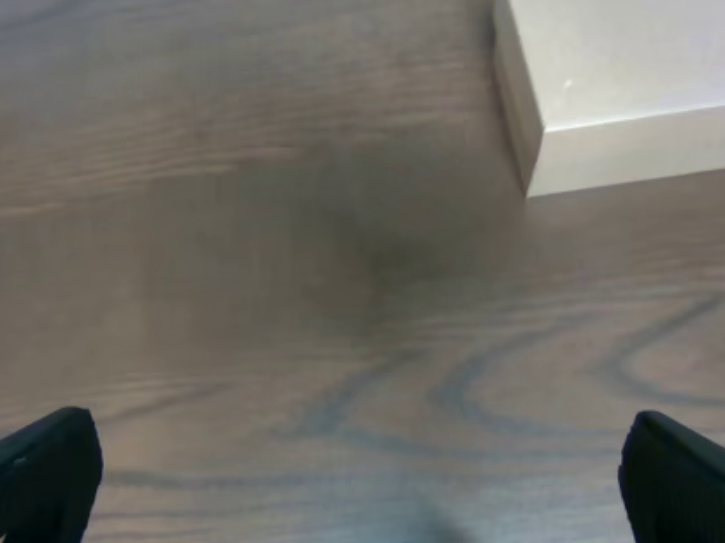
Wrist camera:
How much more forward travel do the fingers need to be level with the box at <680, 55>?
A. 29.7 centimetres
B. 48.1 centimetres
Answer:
A
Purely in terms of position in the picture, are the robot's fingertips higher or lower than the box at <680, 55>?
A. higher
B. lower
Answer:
B
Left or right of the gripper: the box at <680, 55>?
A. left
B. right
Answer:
B
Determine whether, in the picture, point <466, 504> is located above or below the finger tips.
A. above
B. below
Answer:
B
